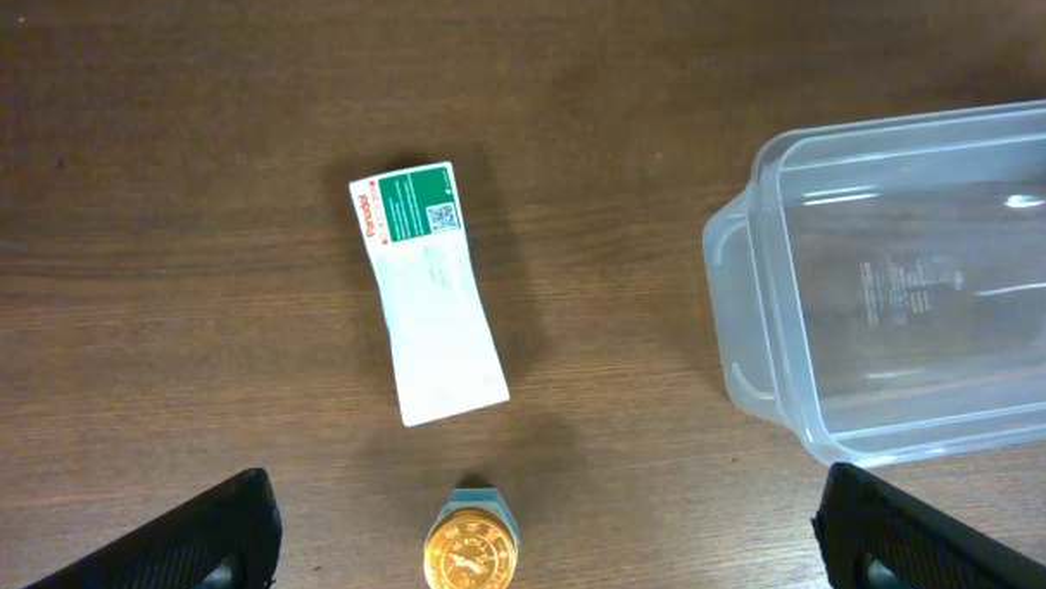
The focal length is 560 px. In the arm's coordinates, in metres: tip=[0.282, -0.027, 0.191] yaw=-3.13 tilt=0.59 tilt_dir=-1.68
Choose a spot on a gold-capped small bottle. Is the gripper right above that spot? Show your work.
Gold-capped small bottle: pixel (470, 551)
Where the gripper would land: (522, 410)
Offset right in the image ≈ -0.022 m
Offset up in the image ≈ -0.054 m
Image right, in the arm's axes = (cos(yaw), sin(yaw)) = (cos(-3.13), sin(-3.13)) = (-1.000, -0.012)
Image up, in the arm's axes = (-sin(yaw), cos(yaw)) = (0.012, -1.000)
Move = offset right * image right + offset up * image up = -0.022 * (-1.000, -0.012) + (-0.054) * (0.012, -1.000) = (0.021, 0.054) m
New position = tip + move = (0.282, -0.027) + (0.021, 0.054) = (0.303, 0.027) m
Length of the move = sqrt(0.021^2 + 0.054^2) = 0.058 m
Lined up (within 0.02 m)? 0.058 >= 0.02, so no
